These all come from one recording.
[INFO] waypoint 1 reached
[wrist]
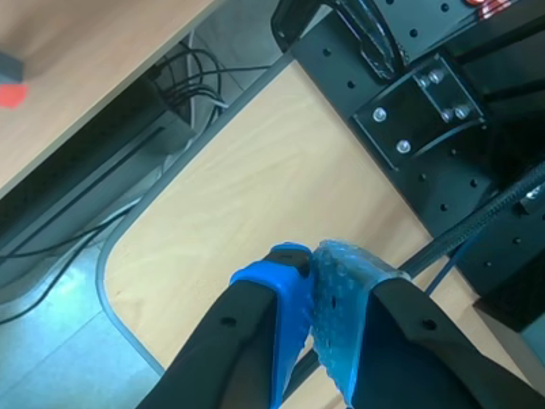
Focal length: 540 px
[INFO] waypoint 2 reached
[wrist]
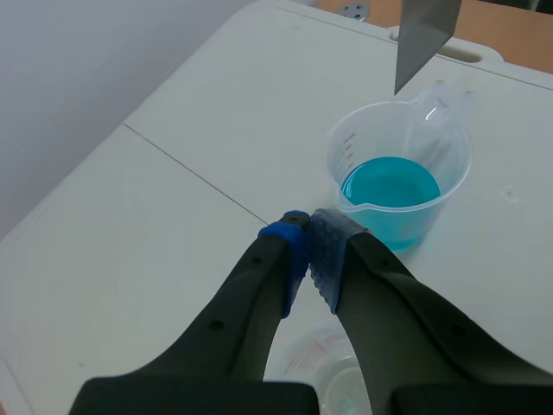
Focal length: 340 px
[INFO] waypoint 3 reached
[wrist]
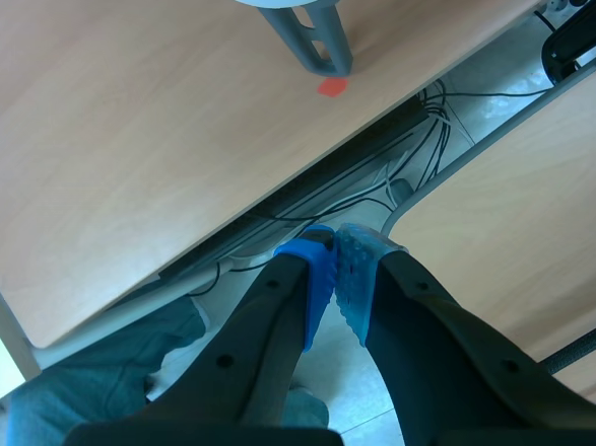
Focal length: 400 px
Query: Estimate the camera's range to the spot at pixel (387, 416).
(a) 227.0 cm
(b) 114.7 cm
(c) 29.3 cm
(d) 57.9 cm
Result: (b)
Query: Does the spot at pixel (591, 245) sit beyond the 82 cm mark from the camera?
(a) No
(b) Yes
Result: (a)
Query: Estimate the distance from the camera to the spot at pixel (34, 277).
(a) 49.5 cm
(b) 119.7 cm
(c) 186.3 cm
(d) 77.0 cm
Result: (a)
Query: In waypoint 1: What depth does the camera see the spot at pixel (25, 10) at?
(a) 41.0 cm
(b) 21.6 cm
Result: (a)
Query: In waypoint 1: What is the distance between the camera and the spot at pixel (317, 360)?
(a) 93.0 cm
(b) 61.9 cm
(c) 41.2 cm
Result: (c)
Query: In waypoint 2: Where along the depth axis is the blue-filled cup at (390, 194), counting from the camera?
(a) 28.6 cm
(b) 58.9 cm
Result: (a)
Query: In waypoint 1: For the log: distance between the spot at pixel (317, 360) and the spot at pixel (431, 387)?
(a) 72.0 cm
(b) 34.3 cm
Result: (b)
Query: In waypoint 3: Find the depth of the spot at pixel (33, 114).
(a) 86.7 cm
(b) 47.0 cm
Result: (b)
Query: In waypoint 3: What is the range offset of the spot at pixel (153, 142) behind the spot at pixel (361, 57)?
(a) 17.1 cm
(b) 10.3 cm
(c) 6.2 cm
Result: (c)
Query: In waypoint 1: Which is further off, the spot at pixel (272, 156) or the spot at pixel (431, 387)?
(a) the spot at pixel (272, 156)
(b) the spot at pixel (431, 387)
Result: (a)
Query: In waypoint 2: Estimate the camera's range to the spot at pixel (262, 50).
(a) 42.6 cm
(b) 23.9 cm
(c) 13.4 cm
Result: (a)
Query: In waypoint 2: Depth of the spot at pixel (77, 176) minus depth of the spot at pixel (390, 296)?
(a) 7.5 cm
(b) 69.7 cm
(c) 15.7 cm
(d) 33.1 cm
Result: (d)
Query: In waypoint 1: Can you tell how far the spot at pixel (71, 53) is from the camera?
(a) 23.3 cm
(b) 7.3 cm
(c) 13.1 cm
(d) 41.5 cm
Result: (d)
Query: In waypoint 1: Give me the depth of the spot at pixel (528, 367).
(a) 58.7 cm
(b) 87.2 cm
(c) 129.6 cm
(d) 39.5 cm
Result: (d)
